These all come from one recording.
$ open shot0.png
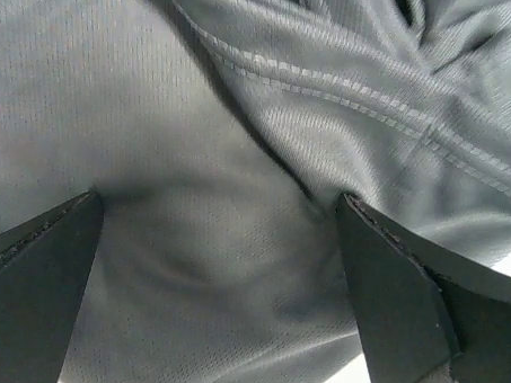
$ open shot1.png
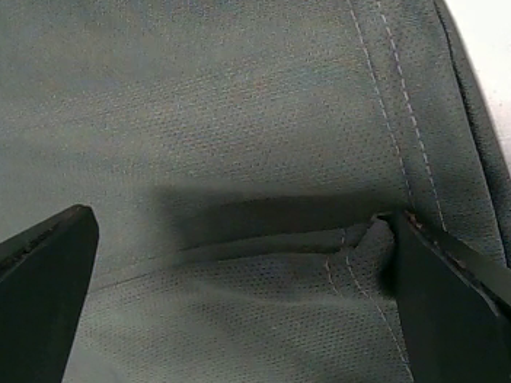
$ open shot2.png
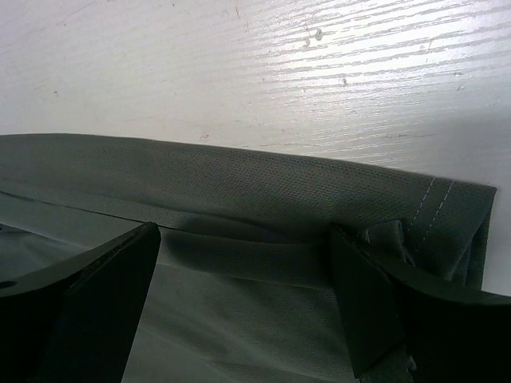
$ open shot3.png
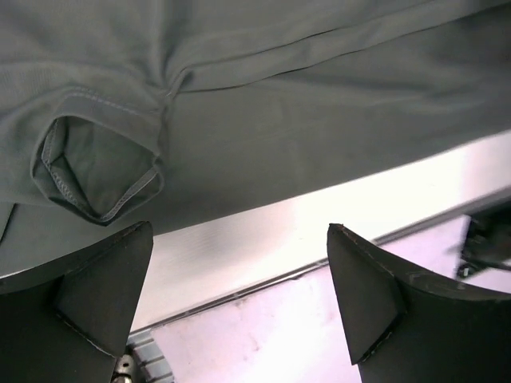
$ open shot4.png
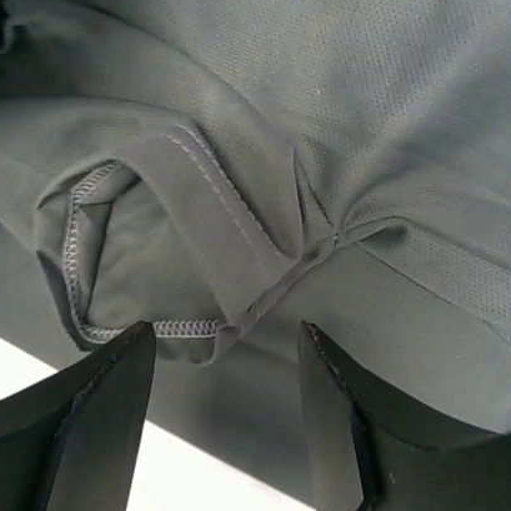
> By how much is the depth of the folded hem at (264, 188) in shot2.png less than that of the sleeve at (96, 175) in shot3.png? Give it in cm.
8 centimeters
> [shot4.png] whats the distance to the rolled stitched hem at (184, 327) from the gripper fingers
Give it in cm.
5 centimeters
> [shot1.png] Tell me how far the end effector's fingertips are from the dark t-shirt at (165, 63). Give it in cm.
5 centimeters
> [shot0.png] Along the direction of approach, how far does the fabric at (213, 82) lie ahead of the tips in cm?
3 centimeters
